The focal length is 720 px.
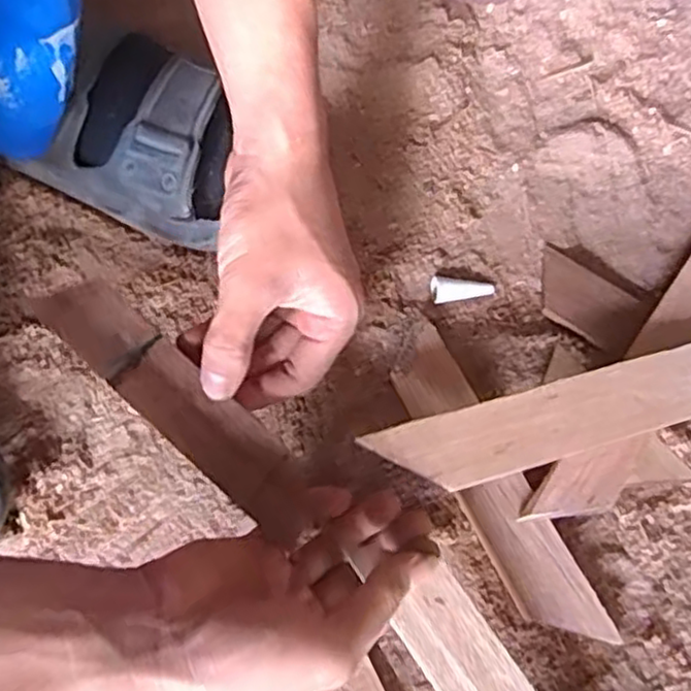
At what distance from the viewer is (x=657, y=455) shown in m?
0.39

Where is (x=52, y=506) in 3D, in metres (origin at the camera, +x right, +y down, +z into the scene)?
(-0.157, 0.086, 0.388)

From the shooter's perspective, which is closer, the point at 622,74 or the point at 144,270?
the point at 144,270

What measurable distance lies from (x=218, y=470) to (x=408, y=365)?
0.12 metres

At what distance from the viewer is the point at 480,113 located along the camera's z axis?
0.48m

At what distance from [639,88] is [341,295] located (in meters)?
0.27

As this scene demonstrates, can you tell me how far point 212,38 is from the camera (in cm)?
34.3

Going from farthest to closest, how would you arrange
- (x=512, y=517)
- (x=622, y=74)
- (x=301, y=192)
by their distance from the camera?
1. (x=622, y=74)
2. (x=512, y=517)
3. (x=301, y=192)

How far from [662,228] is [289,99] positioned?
0.846ft

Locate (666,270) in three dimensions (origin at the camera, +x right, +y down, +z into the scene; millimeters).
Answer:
(195, -45, 440)

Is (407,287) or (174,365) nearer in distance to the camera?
(174,365)

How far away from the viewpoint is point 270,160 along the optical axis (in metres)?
0.33

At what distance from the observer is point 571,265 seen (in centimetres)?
43.4

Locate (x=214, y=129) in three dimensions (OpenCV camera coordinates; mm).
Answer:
(-75, -123, 413)

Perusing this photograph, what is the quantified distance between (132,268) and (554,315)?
25.2 cm

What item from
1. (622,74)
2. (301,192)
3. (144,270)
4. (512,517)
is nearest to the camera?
(301,192)

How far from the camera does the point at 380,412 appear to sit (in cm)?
40.4

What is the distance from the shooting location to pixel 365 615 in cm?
29.6

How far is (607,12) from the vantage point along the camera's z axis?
0.49 m

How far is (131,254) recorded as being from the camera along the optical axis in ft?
1.44

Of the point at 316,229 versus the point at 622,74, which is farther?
the point at 622,74

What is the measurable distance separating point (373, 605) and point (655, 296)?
0.26m

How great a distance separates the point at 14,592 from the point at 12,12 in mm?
241
